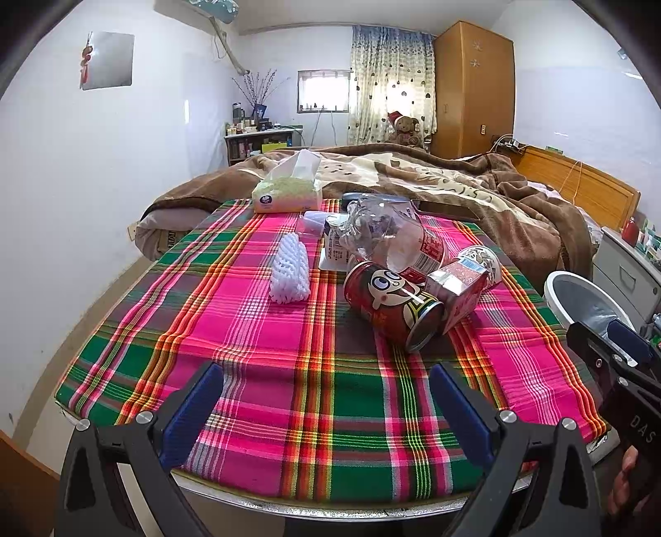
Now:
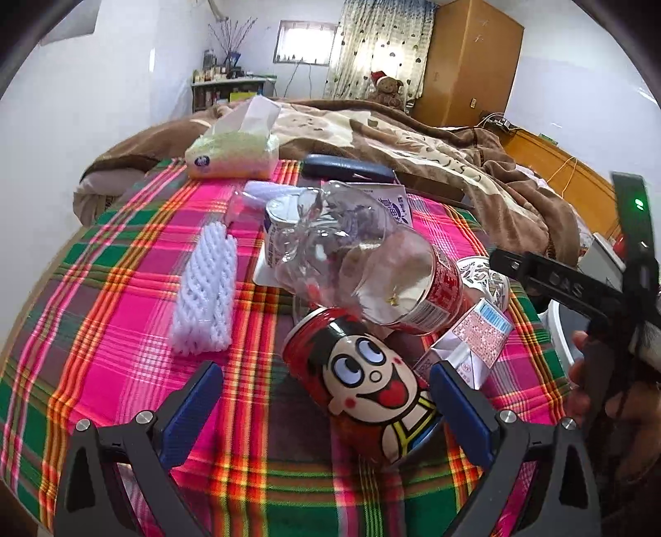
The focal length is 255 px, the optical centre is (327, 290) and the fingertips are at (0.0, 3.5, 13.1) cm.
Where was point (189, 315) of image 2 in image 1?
[285, 274]
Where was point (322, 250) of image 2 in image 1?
[363, 231]
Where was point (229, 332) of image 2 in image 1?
[308, 288]
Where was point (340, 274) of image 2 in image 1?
[374, 251]
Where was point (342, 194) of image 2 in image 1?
[371, 202]
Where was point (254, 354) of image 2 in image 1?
[324, 302]
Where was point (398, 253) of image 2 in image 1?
[405, 236]
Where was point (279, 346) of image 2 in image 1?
[339, 298]
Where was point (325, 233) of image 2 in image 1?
[364, 218]
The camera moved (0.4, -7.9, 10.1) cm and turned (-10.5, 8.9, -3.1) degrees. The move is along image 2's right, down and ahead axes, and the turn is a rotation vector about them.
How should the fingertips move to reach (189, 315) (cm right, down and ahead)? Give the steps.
In image 1: (285, 274)
Lens distortion: significant, but it mostly cancels in the depth
With the camera's turn undone = (285, 274) rotated by (10.5, -8.9, 3.1) degrees = (243, 221)
Shift in y = 221 - 315 = -94 px
Pixels from centre = 221 - 290 = -69 px
Depth = (focal length × move down - pixels from centre × move ahead) / shift = (255 × (-7.9) - (-69) × 10.1) / (-94) = (-2014.5 - (-696.9)) / (-94) = -1317.6 / (-94) = 14.0 cm
Right of the camera ≈ -8.5 cm
Down from the camera ≈ 1.5 cm
From the fingertips = (right, down, depth) - fingertips = (-8.5, 1.5, 14.0) - (0.0, 3.5, 13.1) = (-8.5, -2.0, 0.9) cm
Between the fingers? no
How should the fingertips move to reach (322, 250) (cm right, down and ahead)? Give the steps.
In image 1: (363, 231)
Lens distortion: small
With the camera's turn undone = (363, 231) rotated by (10.5, -8.9, 3.1) degrees = (329, 181)
Shift in y = 181 - 250 = -69 px
Pixels from centre = 181 - 290 = -109 px
Depth = (focal length × move down - pixels from centre × move ahead) / shift = (255 × (-7.9) - (-109) × 10.1) / (-69) = (-2014.5 - (-1100.9)) / (-69) = -913.6 / (-69) = 13.2 cm
Right of the camera = (x - centre x) × depth / focal length = (322 - 327) × 13.2 / 255 = -0.3 cm
Down from the camera = (y - centre y) × depth / focal length = (250 - 290) × 13.2 / 255 = -2.1 cm
From the fingertips = (right, down, depth) - fingertips = (-0.3, -2.1, 13.2) - (0.0, 3.5, 13.1) = (-0.3, -5.6, 0.1) cm
Between the fingers? no
